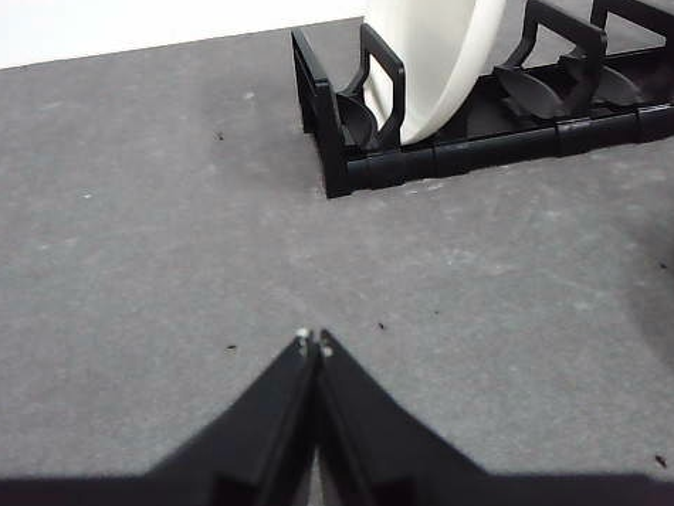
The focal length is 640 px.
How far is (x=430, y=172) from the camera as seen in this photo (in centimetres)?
42.1

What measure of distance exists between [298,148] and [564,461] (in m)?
0.299

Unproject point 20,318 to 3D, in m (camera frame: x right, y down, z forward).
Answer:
(-0.167, 0.035, 0.339)

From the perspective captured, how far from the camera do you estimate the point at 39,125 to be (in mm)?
551

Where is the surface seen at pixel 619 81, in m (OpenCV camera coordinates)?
(0.202, -0.123, 0.466)

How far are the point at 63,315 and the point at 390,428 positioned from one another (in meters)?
0.289

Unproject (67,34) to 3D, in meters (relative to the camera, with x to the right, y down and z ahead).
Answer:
(-0.295, -0.239, 0.688)

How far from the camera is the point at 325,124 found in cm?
39.1

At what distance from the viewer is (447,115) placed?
375 mm

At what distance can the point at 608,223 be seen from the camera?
367 mm

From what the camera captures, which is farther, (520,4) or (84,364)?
(520,4)

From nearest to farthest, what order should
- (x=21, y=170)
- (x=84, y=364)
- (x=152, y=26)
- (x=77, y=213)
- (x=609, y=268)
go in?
(x=84, y=364), (x=609, y=268), (x=77, y=213), (x=21, y=170), (x=152, y=26)

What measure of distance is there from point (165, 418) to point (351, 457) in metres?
0.211

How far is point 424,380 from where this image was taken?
28.4cm

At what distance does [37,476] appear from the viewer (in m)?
0.259

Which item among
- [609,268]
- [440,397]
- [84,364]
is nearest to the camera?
[440,397]

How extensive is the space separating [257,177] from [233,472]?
1.230ft

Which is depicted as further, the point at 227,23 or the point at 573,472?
the point at 227,23

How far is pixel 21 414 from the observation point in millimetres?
285

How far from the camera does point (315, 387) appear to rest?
0.113 m

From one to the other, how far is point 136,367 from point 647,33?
556mm

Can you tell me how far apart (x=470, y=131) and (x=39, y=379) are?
1.045ft

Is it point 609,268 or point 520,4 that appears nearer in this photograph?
point 609,268
